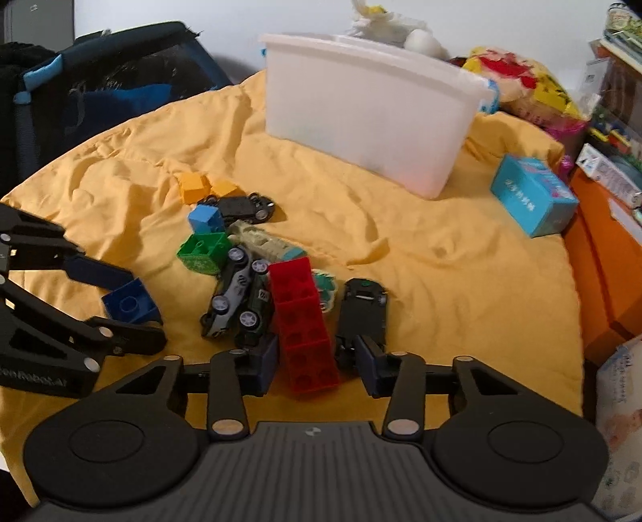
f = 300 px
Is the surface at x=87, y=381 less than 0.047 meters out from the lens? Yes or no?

no

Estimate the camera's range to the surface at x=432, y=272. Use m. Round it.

0.23 meters

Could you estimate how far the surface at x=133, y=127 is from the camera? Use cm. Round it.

35 centimeters

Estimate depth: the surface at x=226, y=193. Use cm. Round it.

25 centimeters

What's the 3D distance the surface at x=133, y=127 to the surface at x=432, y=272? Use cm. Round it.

44 centimeters

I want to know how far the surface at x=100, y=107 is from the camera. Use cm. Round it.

50 centimeters

